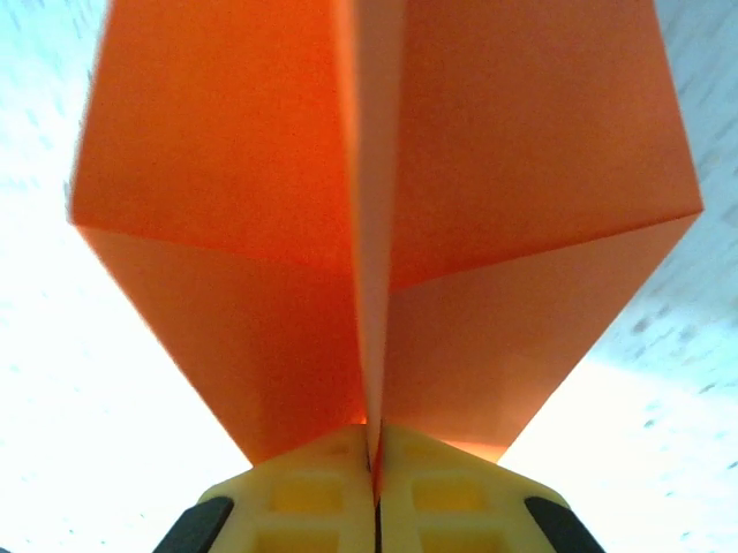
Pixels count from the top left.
What's the distance between pixel (62, 84) and pixel (619, 395), in mm?
Answer:
approximately 175 millimeters
What's the distance between pixel (247, 281) and pixel (212, 258), in mm?
Answer:
approximately 7 millimeters
What's the distance between pixel (208, 219) and pixel (151, 484), in mm?
Answer:
approximately 144 millimeters
How far does the camera sit from pixel (151, 484), in mm?
Answer:
approximately 173 millimeters
